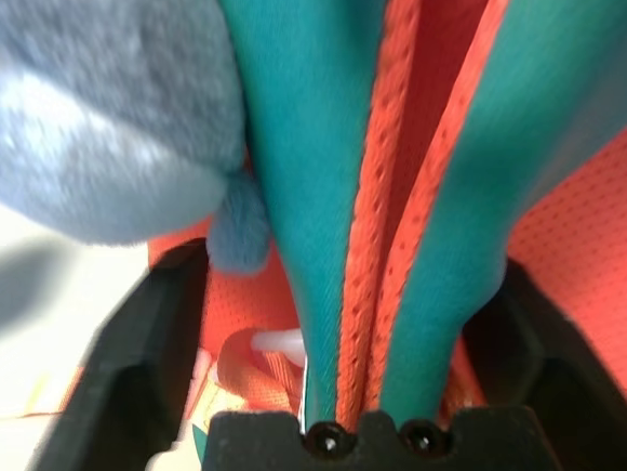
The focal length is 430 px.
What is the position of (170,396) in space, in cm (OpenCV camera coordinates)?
(-2.7, 3.1, 8.0)

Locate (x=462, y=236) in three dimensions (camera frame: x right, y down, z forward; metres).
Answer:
(0.027, 0.000, 0.078)

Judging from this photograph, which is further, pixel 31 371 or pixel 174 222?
pixel 31 371

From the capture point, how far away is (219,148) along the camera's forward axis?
0.082 metres

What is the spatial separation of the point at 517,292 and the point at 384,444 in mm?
48

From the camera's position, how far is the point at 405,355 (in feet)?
0.303

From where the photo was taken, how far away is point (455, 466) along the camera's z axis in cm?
6.1

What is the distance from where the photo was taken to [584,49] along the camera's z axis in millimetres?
62

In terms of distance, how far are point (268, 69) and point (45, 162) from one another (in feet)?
0.132

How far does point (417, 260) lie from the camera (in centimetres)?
8.2

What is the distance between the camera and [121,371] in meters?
0.070

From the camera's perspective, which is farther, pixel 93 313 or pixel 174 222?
pixel 93 313

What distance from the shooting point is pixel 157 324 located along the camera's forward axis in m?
0.080

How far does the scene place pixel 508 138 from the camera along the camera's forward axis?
0.068 metres

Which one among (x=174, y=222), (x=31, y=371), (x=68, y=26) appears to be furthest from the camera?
(x=31, y=371)

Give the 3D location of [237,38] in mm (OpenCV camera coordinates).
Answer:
(-13, -34, 72)

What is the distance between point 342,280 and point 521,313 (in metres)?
0.037

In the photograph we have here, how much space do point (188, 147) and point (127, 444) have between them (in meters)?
0.053

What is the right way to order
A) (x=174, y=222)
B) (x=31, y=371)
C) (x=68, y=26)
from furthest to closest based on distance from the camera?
(x=31, y=371) → (x=174, y=222) → (x=68, y=26)

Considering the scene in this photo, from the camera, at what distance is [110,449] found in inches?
2.56

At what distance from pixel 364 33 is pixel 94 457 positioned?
0.075m

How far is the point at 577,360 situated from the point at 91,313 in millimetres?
272

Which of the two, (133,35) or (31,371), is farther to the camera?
(31,371)
